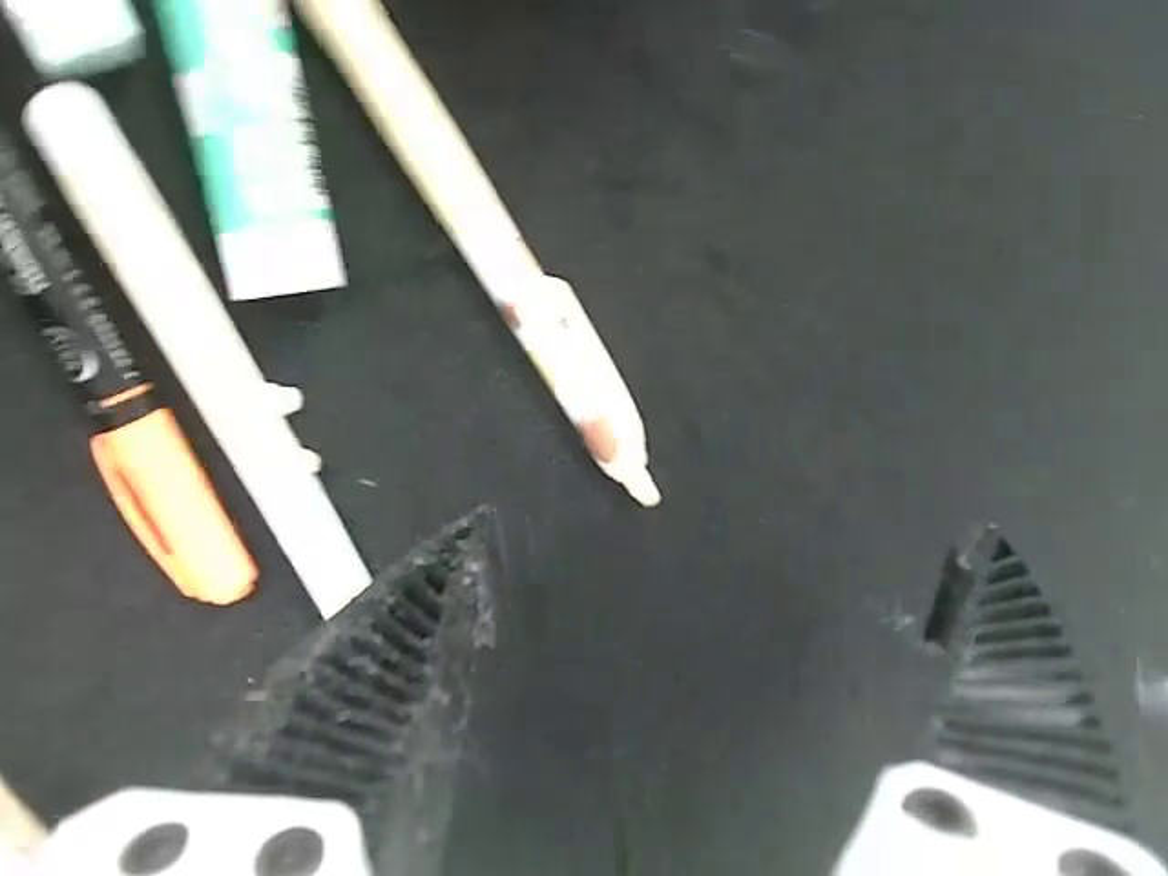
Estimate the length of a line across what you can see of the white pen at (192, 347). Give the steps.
True span ≈ 1.5 cm
Opposite edges: (168, 363), (233, 323)
Span in the image = √((233 − 168)² + (363 − 323)²) = 76 px
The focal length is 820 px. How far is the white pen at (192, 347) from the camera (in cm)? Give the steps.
Depth = focal length × true span / span in the image = 820 × 1.5 / 76 = 16.2 cm
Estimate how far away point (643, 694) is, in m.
0.216
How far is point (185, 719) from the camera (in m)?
0.175
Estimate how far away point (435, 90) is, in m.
0.178
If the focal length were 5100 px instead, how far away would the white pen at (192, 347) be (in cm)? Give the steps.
Depth = focal length × true span / span in the image = 5100 × 1.5 / 76 = 100.7 cm
